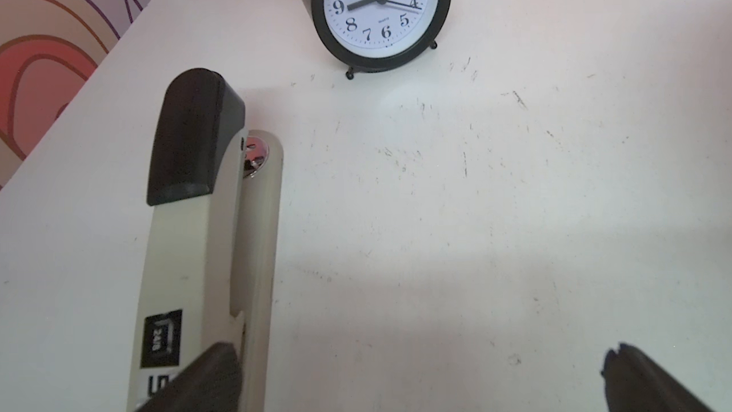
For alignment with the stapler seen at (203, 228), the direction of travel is left.
